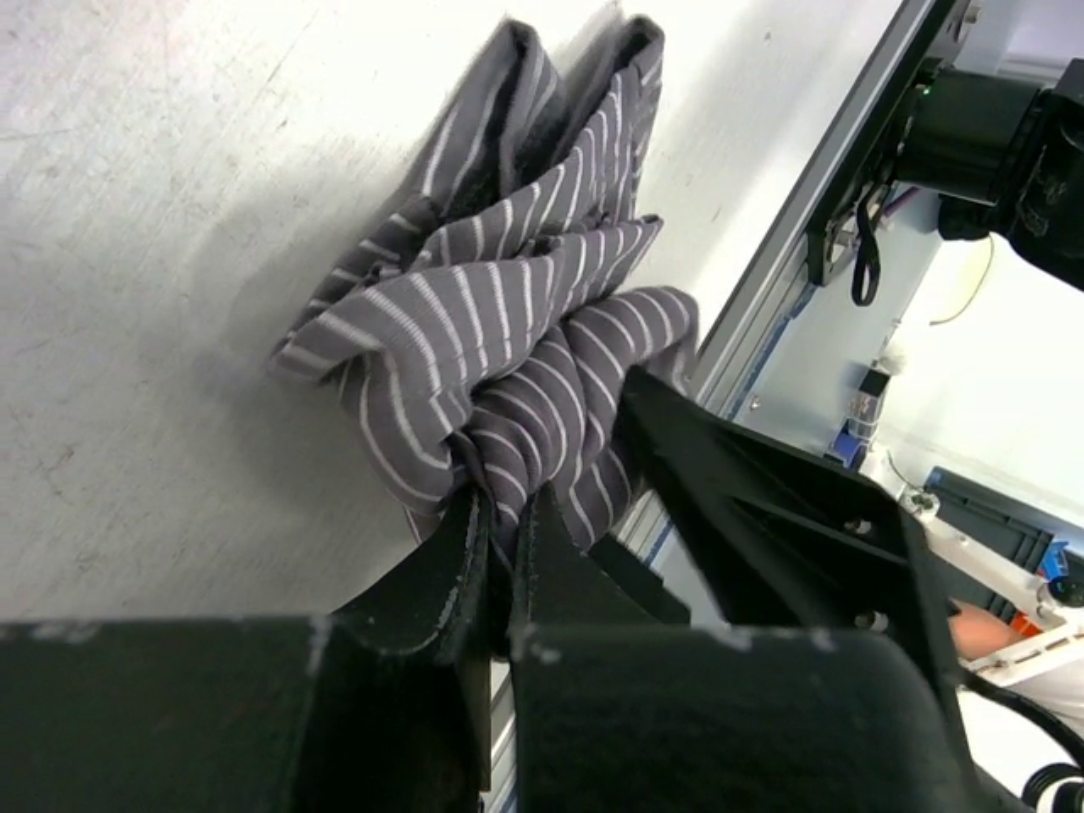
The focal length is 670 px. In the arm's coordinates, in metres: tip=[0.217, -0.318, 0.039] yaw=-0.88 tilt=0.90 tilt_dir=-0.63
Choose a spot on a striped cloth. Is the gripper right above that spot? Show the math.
Striped cloth: at (471, 331)
Where the gripper would land: (430, 437)
Gap right in the picture ≈ -0.005 m (measured parallel to the ground, though from here the point appears right of the landing spot)
Gap up in the picture ≈ 0.043 m
Picture right, in the arm's axes = (cos(yaw), sin(yaw)) = (cos(-0.88), sin(-0.88)) = (0.637, -0.771)
Picture up, in the arm's axes = (-sin(yaw), cos(yaw)) = (0.771, 0.637)
Move = gap right · picture right + gap up · picture up = -0.005 · (0.637, -0.771) + 0.043 · (0.771, 0.637) = (0.030, 0.031) m
Target = tip + move = (0.217, -0.318) + (0.030, 0.031) = (0.247, -0.287) m
Length of the move = √(0.030² + 0.031²) = 0.043 m
Lined up (within 0.02 m)? 0.043 ≥ 0.02, so no
